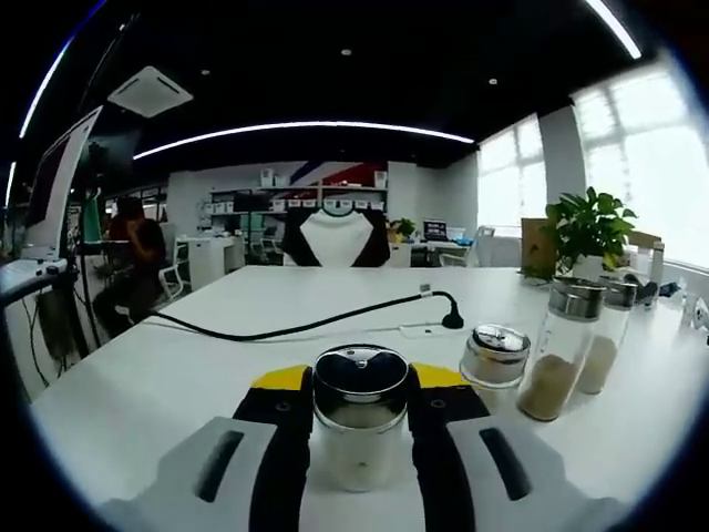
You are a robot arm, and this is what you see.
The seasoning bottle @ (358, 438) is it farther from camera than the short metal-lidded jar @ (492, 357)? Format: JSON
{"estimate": false}
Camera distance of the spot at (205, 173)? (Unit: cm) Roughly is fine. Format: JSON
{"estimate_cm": 434}
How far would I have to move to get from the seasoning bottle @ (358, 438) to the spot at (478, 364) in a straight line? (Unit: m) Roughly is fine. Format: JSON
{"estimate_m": 0.08}
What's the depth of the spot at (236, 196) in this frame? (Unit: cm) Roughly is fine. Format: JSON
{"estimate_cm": 304}
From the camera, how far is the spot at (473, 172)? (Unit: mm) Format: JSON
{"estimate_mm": 3714}
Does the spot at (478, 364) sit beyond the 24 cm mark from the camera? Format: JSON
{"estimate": false}
